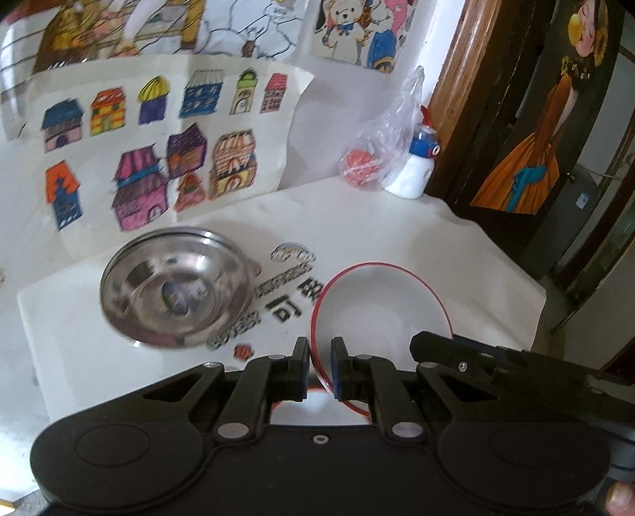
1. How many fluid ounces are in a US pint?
16 fluid ounces
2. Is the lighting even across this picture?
No, the tabletop is fairly bright while the doorway area on the right is quite dark.
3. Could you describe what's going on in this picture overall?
A black two-fingered gripper is held over a white surface with a shiny metal dish and a white bowl with a red rim. Colorful drawings of little houses hang on the wall behind, near a clear plastic bag and a white bottle. On the right, a dark door is decorated with a painted figure in an orange dress.
4. Which sits closer to the camera, the white bottle at (413,175) or the steel bowl at (177,288), in this frame? Answer in a sentence.
Of the white bottle at (413,175) and the steel bowl at (177,288), nearest the camera position is the steel bowl.
5. Now find how far the white bottle at (413,175) is from the white table at (397,222). Answer in a sentence.
The real-world distance between the white table at (397,222) and the white bottle at (413,175) is approximately 12.5 cm.
